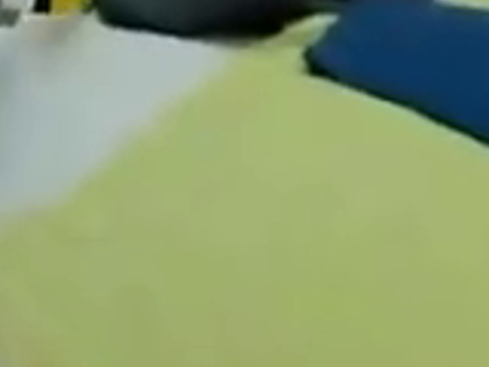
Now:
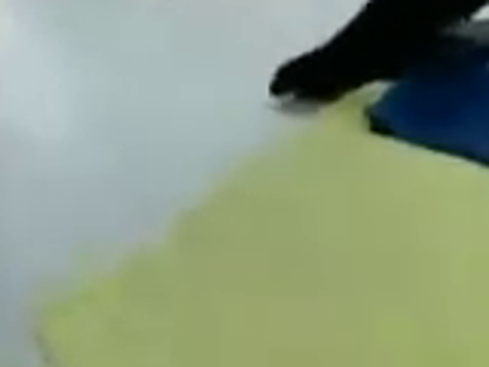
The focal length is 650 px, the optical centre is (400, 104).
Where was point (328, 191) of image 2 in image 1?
[263, 139]
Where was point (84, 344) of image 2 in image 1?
[14, 305]
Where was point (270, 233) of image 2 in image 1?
[201, 186]
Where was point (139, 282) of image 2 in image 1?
[68, 237]
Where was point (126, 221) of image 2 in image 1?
[60, 167]
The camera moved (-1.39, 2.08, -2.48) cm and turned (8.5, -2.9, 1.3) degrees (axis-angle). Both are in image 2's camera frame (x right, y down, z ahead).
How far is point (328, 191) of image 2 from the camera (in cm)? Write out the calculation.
In image 1: (263, 139)
Lens distortion: small
Corrected for the turn = (263, 139) rotated by (-8.5, 2.9, -1.3) degrees = (297, 239)
Parallax in y = 239 - 191 = 48 px
Pixels from centre = 239 - 104 = 135 px
Depth = (focal length * move down - pixels from centre * move ahead) / parallax = (650 * 2.08 - 135 * (-2.48)) / 48 = (1352 - (-334.8)) / 48 = 1686.8 / 48 = 35.1 cm
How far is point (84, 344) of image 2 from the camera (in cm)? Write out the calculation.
In image 1: (14, 305)
Lens distortion: too large to triangulate
Estimated depth ≈ 28.1 cm
